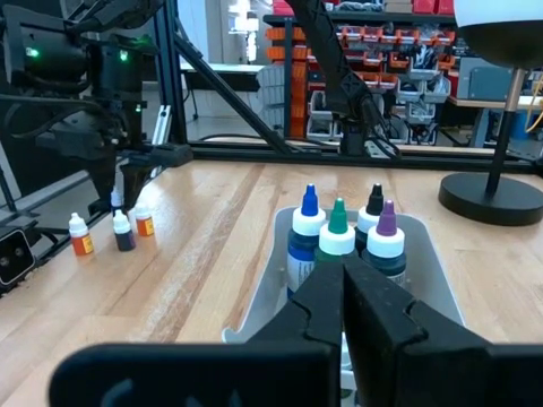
Please give distance of pixel x=445, y=287 from pixel x=415, y=163. [mm] A rough figure will do. Tell me briefly.
distance from pixel x=445, y=287 to pixel x=415, y=163 is roughly 496 mm

Say the depth of pixel x=31, y=74. [mm] A rough figure will do. Tell me briefly.
Pixel x=31, y=74 is at a depth of 391 mm.

How far away from the viewer does pixel x=460, y=182 sit? [mm] A rough figure will do. Tell me briefly.
The scene depth at pixel x=460, y=182 is 563 mm.

Compare pixel x=84, y=187 with pixel x=415, y=163: which one is closer to the camera? Answer in a sentence.
Out of pixel x=84, y=187 and pixel x=415, y=163, closest to the camera is pixel x=415, y=163.

Tell me the distance from the camera to pixel x=425, y=124. [mm] A rough figure will do. Tell me briefly.
Pixel x=425, y=124 sits 2109 mm from the camera.

What distance is pixel x=445, y=287 from the camera at? [mm] A rough figure will do. Tell me briefly.
The range from the camera to pixel x=445, y=287 is 252 mm.

Estimate the distance from the camera to pixel x=302, y=92. [mm] A rough figure will do. Tell me briefly.
Pixel x=302, y=92 sits 2508 mm from the camera.

Find the real distance, not the image one, between pixel x=302, y=92 and pixel x=31, y=74. [mm] A rough figure will do. Answer in a sentence.
The direct distance between pixel x=302, y=92 and pixel x=31, y=74 works out to 2257 mm.

